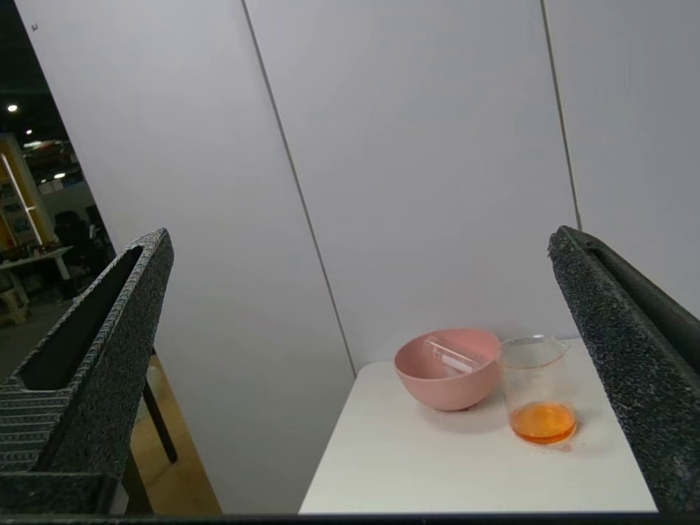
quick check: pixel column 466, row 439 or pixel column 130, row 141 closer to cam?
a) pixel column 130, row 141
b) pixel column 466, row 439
b
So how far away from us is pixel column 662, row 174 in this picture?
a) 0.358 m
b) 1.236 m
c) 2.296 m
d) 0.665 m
d
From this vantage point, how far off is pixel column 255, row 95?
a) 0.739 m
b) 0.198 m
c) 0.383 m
a
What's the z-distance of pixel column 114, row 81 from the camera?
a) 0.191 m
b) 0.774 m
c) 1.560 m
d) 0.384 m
b
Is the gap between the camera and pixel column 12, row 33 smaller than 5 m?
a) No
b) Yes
b
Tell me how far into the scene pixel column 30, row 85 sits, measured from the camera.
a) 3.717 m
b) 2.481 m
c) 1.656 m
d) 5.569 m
a
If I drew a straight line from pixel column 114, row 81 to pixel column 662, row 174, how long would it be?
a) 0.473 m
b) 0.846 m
b
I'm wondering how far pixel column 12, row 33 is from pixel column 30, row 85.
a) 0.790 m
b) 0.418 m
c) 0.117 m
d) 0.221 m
b
